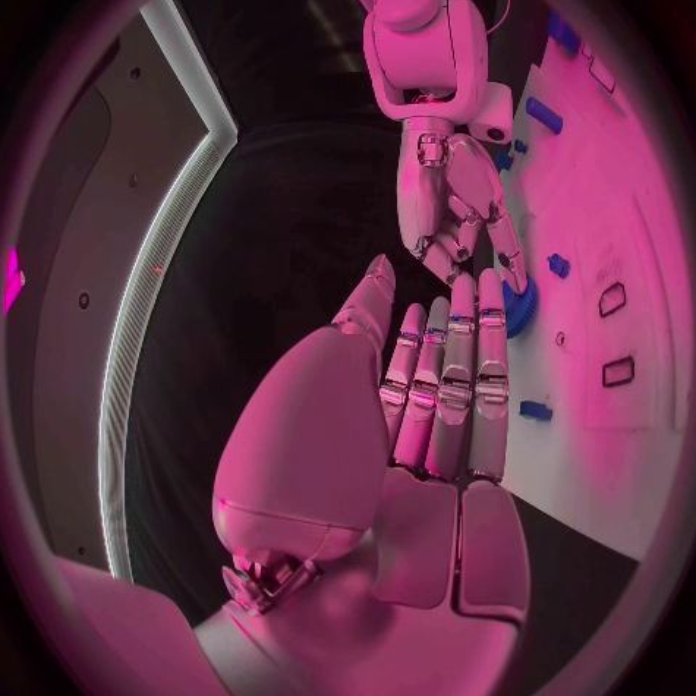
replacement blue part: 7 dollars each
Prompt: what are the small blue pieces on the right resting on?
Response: they're resting on a pale, flat surface that looks pinkish under the light.

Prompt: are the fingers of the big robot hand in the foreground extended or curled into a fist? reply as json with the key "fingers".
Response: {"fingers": "extended"}

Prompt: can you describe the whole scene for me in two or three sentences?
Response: a robot hand with jointed metallic fingers fills the foreground, and a second robot hand reaches down from the top, all under strong pink light. to the right is a pale surface with several blue pieces and some dark outlined shapes on it. a bright pale strip curves down the left side beside a dark area.

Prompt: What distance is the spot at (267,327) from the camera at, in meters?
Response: About 0.614m.

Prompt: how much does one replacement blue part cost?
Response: one replacement blue part costs 7 dollars.

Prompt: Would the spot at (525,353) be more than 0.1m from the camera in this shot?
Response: Yes.

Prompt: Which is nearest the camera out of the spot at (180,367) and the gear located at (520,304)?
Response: The gear located at (520,304).

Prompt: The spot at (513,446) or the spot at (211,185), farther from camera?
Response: The spot at (211,185).

